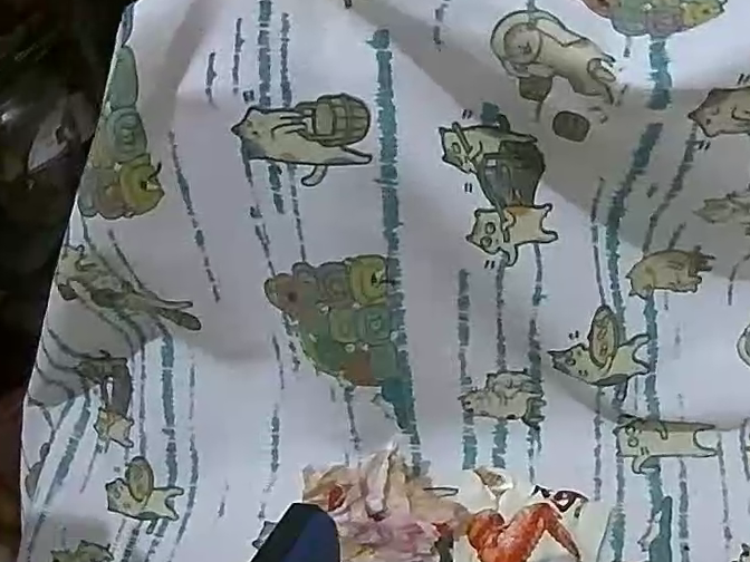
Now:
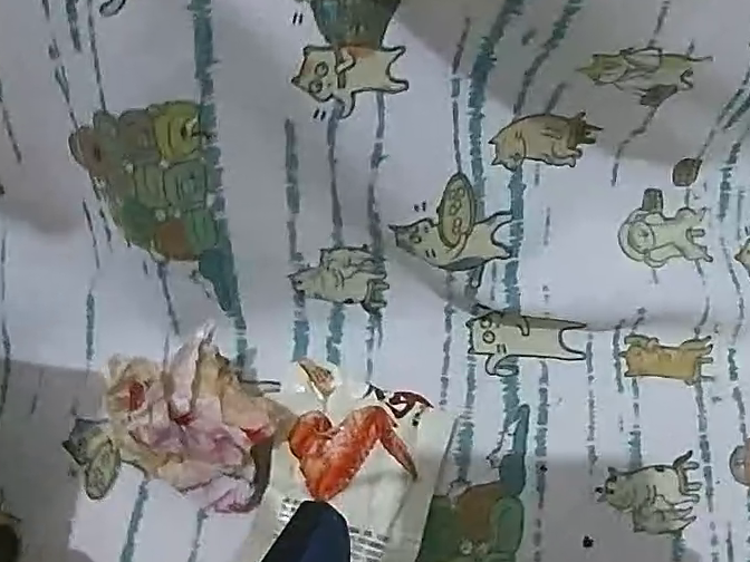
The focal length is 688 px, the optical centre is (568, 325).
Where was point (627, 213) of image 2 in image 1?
[744, 327]
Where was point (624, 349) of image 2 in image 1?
[749, 444]
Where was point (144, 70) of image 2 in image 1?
[340, 231]
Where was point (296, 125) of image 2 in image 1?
[469, 273]
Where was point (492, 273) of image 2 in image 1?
[635, 387]
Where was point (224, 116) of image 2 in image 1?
[406, 266]
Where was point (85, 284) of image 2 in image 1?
[270, 406]
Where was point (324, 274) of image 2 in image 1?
[489, 395]
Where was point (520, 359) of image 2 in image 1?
[661, 459]
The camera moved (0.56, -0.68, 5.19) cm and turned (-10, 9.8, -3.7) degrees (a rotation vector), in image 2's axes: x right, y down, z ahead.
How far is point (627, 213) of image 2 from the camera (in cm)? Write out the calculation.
In image 1: (744, 327)
Lens distortion: small
Corrected for the turn = (744, 327) rotated by (10, -9.8, 3.7) degrees = (627, 215)
Parallax in y = 215 - 213 = 2 px, too small to triangulate
Depth by eye: about 29.5 cm
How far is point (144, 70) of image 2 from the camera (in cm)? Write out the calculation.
In image 1: (340, 231)
Lens distortion: too large to triangulate
Depth by eye: about 17.1 cm
